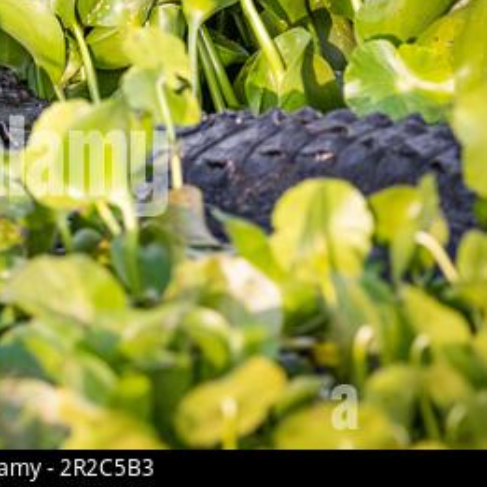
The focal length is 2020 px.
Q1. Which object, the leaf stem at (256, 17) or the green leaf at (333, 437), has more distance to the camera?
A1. The leaf stem.

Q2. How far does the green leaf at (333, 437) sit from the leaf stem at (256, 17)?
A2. About 861mm.

